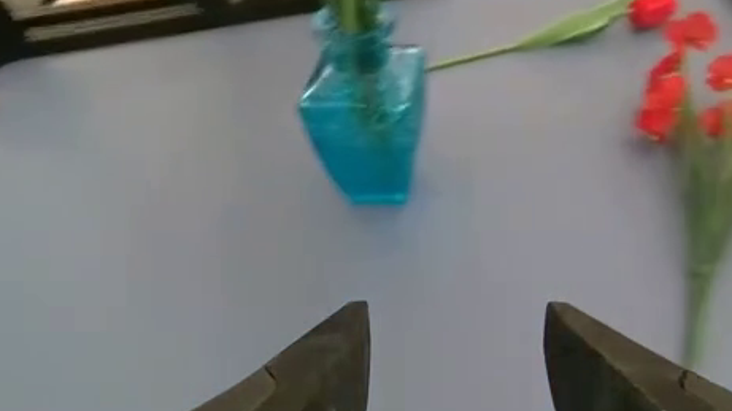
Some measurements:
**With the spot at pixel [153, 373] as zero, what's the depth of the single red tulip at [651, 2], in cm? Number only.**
15.3

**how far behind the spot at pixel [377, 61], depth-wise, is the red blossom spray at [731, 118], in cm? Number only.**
5.6

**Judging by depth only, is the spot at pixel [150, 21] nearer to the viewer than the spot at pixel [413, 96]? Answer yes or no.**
no

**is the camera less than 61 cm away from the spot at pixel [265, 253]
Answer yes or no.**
yes

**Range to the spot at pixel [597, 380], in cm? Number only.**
7.5

